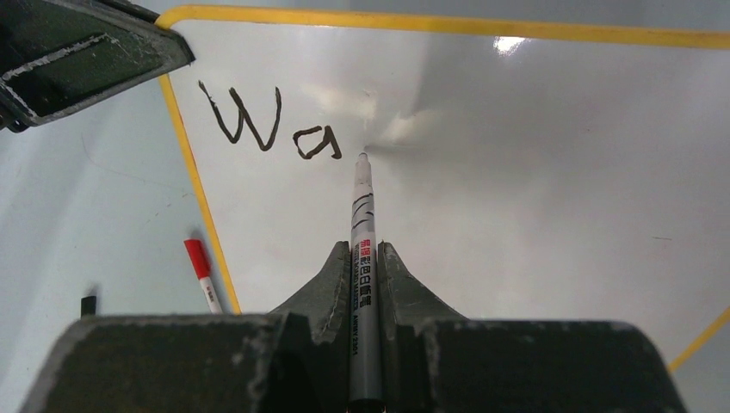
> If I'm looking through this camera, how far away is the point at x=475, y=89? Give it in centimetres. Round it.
The depth is 18 cm.
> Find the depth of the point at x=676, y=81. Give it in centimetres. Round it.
Maybe 17 cm.
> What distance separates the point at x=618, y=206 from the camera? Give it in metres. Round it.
The depth is 0.21 m.
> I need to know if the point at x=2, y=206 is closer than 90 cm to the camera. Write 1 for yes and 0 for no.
1
